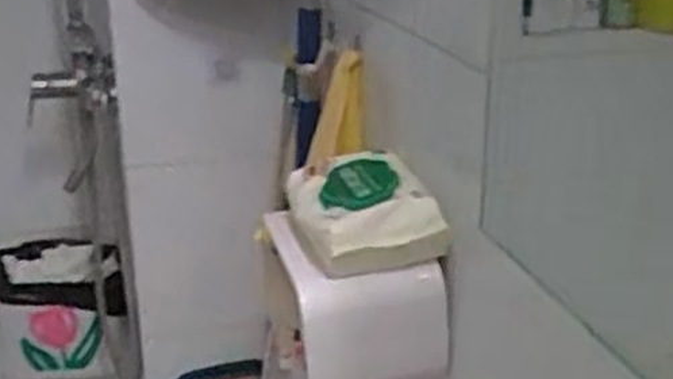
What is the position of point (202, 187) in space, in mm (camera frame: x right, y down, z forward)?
(-210, -3, 1466)

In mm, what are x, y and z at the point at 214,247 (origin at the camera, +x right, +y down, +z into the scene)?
(-196, 93, 1501)

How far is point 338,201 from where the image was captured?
867mm

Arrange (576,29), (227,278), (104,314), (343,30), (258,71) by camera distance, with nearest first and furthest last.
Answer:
(343,30) < (258,71) < (227,278) < (104,314) < (576,29)

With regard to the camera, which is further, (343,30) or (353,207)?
(343,30)

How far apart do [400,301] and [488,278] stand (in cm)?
8.2

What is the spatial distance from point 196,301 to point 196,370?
126 millimetres

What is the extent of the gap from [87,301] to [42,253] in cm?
14.2

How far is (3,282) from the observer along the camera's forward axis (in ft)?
6.24

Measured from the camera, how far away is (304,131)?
4.115 feet

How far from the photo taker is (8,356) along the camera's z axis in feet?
6.55

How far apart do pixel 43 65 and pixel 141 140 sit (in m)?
0.28

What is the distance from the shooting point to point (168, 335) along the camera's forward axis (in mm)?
1594

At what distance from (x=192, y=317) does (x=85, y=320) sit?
460 millimetres

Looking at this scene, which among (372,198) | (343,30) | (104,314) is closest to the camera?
(372,198)

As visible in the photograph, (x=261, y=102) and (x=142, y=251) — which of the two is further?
(x=142, y=251)

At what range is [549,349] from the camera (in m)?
0.88

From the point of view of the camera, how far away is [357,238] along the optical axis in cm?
80.2

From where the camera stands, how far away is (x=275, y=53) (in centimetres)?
126.5

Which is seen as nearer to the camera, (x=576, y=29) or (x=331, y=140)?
(x=331, y=140)

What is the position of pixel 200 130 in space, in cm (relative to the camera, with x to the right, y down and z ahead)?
(-20.7, -8.9, 142.9)

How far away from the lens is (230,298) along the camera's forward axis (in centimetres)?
152.7

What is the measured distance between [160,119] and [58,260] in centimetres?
64.8
